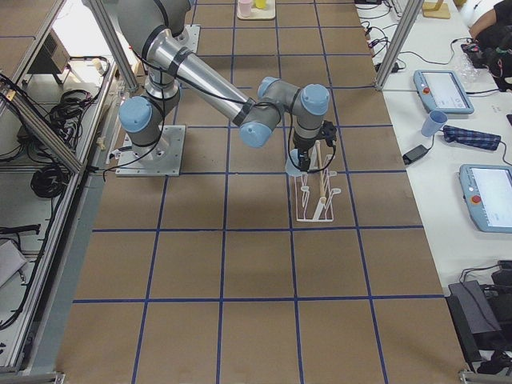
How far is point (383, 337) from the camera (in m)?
0.888
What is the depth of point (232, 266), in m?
0.999
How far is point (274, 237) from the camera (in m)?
1.052
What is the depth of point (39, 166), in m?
1.966
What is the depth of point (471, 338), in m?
0.888
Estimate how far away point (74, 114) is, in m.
2.191
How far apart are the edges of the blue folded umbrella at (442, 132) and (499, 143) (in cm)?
24.4
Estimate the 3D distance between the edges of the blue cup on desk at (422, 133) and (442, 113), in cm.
12.0
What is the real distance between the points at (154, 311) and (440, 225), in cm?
108.8
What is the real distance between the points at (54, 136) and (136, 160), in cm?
90.9
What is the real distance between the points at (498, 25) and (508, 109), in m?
0.804
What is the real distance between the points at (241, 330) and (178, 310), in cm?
20.6
